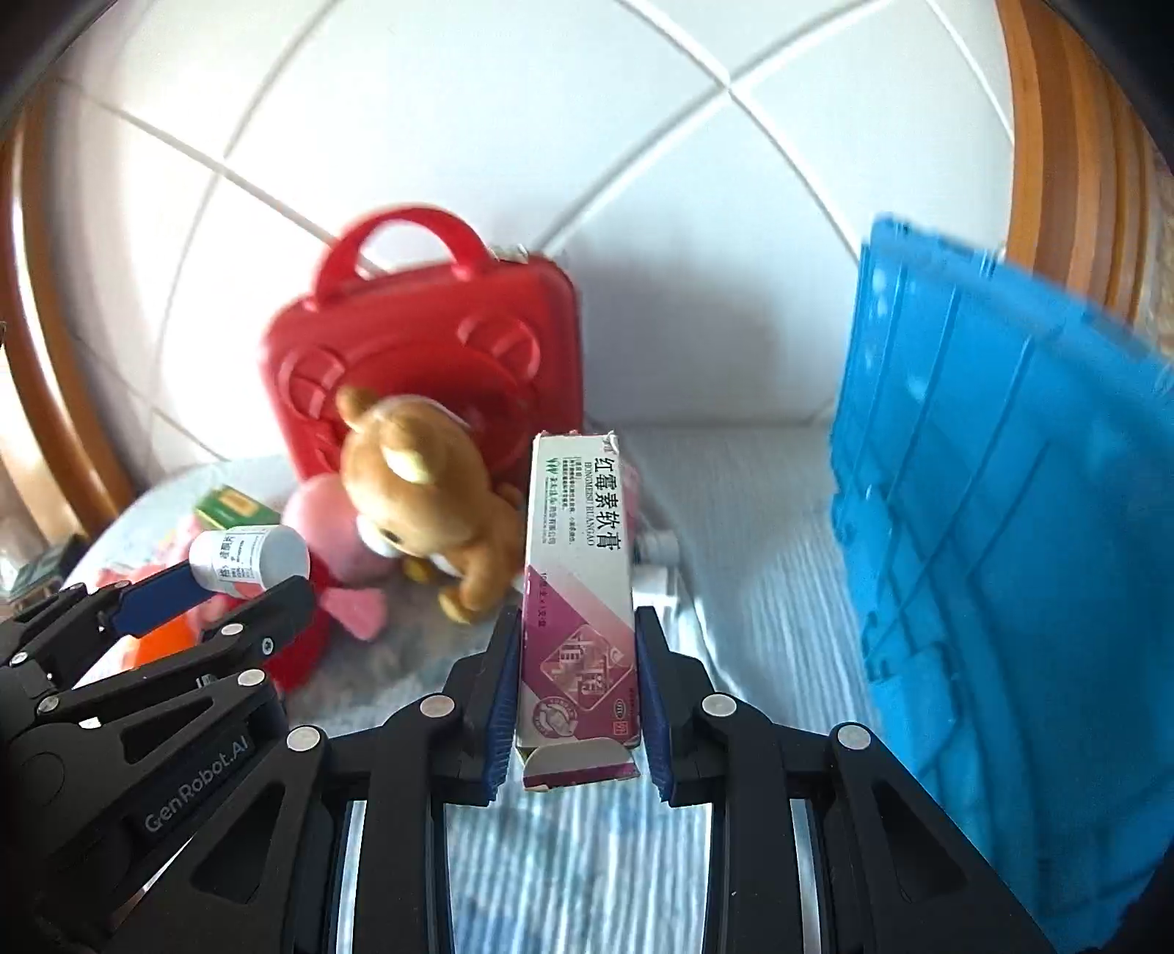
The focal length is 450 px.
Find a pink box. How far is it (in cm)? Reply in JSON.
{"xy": [577, 693], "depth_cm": 10.4}
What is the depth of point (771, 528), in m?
0.444
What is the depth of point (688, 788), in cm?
6.6
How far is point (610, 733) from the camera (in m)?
0.098
